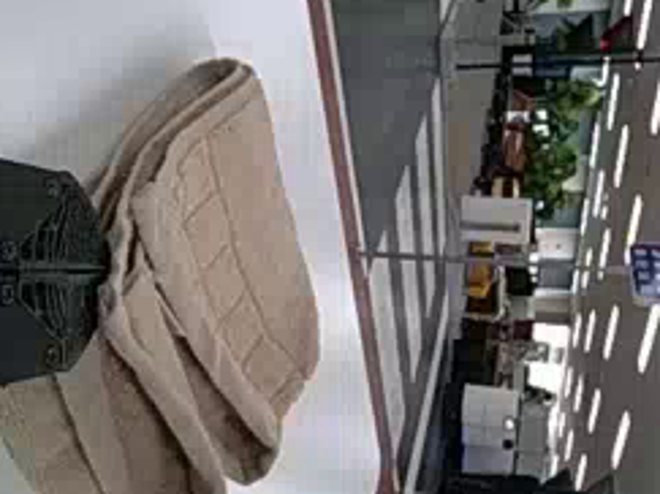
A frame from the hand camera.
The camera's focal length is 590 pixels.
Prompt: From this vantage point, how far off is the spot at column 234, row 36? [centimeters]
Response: 37.6

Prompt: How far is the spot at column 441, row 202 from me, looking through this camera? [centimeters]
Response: 675.2

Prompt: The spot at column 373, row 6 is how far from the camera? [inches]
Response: 153.7

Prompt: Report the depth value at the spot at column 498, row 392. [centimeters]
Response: 809.1

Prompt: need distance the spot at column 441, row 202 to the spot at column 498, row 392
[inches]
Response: 119.2

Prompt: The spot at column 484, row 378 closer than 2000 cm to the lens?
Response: yes

